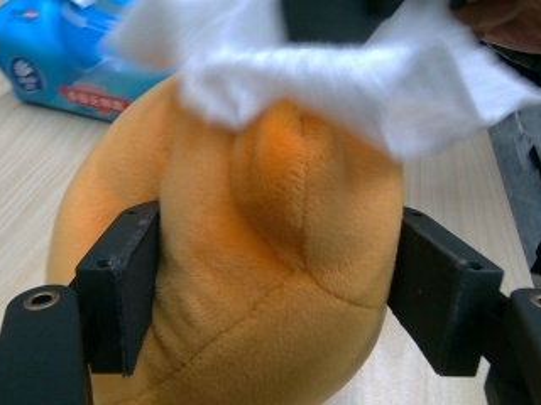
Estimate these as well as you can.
The point at x=32, y=203 is at a depth of 22 centimeters.
The orange plush toy at x=259, y=253 is at a depth of 8 centimeters.
The wipe at x=350, y=76 is at a depth of 8 centimeters.
The point at x=367, y=368 is at a depth of 16 centimeters.
The point at x=516, y=130 is at a depth of 141 centimeters.
The point at x=335, y=291 is at a depth of 8 centimeters.
The picture puts the point at x=78, y=115 at a depth of 28 centimeters.
